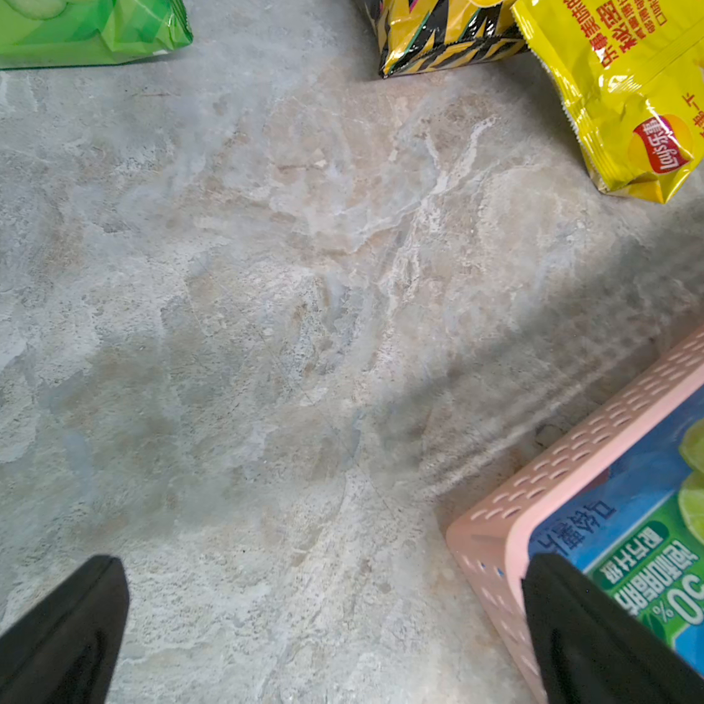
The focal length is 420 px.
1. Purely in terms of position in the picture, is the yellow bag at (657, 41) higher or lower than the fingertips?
higher
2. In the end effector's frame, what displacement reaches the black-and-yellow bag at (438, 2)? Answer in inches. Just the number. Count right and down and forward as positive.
3.1, -5.9, 11.4
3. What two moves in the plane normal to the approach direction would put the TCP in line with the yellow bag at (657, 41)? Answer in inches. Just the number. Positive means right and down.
8.9, -5.0
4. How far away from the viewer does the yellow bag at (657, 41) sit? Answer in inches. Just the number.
11.2
